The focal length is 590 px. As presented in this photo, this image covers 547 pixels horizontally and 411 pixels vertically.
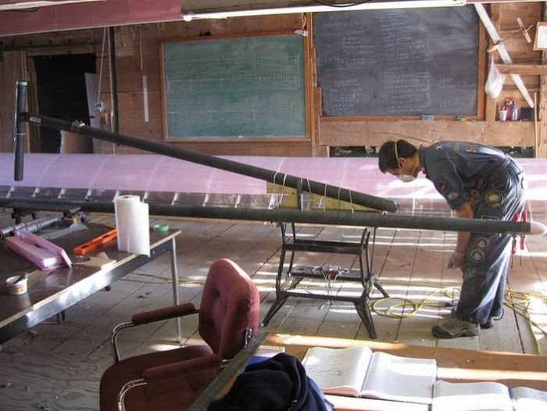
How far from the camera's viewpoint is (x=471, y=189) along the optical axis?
12.1ft

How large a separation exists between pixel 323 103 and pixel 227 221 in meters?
1.86

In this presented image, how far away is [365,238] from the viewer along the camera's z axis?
155 inches

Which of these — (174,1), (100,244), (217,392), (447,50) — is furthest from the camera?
(447,50)

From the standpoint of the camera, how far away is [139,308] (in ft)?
13.9

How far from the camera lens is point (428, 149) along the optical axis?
3.68m

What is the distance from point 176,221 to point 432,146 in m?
4.01

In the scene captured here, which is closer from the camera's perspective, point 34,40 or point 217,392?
point 217,392

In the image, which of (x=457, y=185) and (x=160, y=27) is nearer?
(x=457, y=185)

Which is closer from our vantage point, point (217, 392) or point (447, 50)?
point (217, 392)

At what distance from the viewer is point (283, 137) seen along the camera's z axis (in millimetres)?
7363

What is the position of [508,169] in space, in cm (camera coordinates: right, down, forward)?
(142, -22, 358)

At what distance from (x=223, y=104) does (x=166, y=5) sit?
250cm

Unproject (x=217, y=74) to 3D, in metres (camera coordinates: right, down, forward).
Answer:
(-0.71, -1.67, 7.55)

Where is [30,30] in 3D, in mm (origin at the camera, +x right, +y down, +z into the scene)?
(-2326, -1673, 5656)

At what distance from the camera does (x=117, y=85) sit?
8.14 meters

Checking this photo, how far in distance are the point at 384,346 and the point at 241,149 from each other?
5.88 meters

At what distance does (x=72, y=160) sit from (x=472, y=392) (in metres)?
5.64

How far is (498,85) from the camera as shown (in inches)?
252

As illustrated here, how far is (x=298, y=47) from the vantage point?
23.3ft

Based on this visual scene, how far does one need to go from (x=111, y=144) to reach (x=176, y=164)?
2.45 meters

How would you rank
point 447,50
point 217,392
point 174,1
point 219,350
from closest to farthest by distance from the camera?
point 217,392
point 219,350
point 174,1
point 447,50

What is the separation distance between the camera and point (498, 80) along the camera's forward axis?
638 cm
